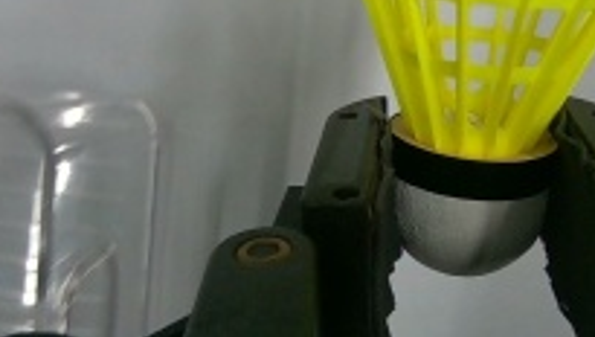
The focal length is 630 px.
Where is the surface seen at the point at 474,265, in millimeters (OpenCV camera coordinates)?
(25, 14, 88)

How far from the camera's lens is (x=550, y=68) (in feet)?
0.25

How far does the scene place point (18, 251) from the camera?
0.670ft

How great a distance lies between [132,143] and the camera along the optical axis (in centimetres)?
19.8

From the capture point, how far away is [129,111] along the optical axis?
0.644 feet

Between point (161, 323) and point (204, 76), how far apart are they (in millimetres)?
76

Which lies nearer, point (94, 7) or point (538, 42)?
point (538, 42)

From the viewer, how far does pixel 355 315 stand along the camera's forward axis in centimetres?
7.9

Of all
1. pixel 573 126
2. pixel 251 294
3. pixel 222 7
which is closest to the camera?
pixel 251 294

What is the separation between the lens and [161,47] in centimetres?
19.3

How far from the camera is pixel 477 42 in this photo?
0.243ft

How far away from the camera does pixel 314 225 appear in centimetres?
7.6

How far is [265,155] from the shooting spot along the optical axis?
196 millimetres

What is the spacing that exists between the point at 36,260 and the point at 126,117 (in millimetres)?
50

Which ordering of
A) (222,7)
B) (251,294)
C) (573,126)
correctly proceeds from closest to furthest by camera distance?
(251,294), (573,126), (222,7)

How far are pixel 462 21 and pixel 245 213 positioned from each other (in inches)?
5.32

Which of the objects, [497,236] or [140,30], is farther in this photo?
[140,30]

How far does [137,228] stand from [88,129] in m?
0.03

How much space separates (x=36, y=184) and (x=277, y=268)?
150mm

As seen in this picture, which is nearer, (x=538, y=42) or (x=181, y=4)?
(x=538, y=42)

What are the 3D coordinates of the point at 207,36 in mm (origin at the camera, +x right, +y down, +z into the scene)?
(-26, -39, 192)

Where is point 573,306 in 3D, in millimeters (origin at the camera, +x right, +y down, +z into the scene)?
(38, 19, 83)

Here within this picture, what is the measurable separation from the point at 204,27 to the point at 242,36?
0.01m
